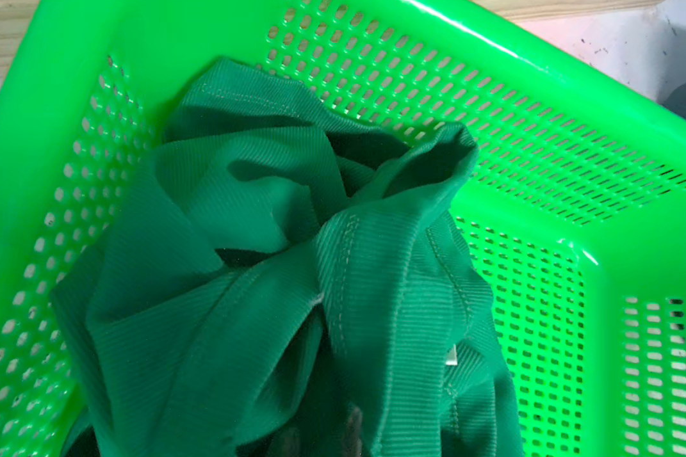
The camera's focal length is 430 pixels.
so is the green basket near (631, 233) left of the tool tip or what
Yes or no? no
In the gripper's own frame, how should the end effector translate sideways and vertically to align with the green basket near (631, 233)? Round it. 20 centimeters to the right, 6 centimeters down
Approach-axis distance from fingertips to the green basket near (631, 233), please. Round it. about 17 centimeters
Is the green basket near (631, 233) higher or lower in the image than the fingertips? higher
